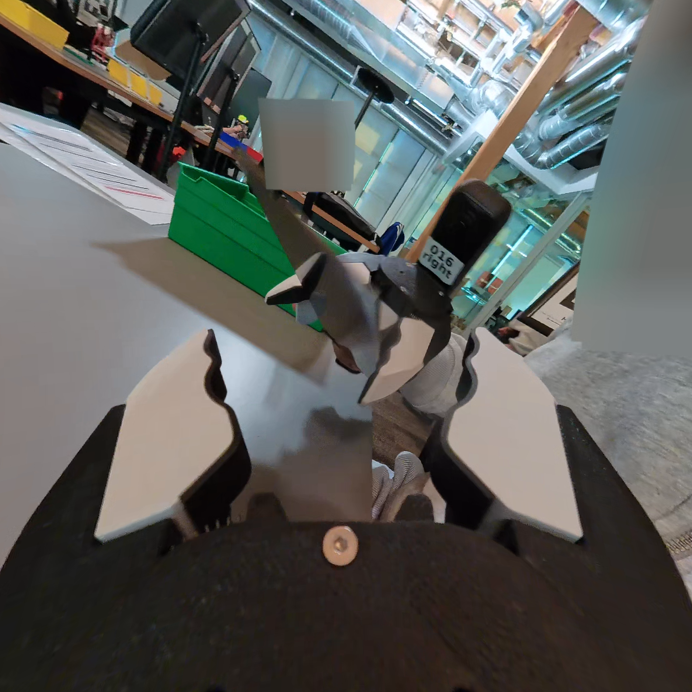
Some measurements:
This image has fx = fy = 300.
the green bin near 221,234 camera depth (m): 0.415
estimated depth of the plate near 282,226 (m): 0.132
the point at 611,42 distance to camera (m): 1.788
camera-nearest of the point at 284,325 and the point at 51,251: point at 51,251
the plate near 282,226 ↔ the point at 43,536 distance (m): 0.121
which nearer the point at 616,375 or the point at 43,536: point at 43,536
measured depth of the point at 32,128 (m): 0.475
